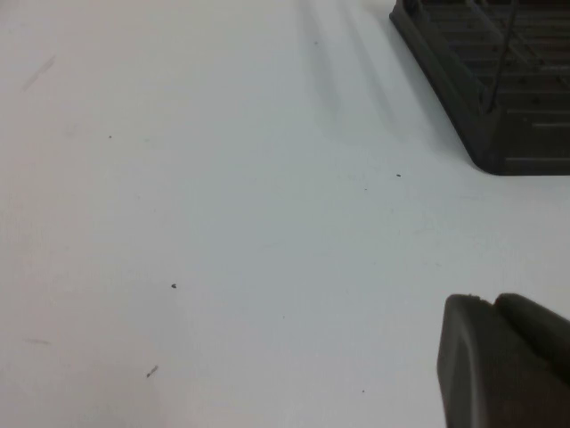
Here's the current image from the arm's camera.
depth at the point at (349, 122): 449 mm.
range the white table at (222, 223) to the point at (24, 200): 142 mm.
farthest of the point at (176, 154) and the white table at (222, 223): The point at (176, 154).
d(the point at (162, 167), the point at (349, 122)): 158 mm.
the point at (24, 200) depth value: 377 mm.
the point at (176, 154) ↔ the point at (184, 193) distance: 50 mm.
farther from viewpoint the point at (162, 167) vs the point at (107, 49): The point at (107, 49).
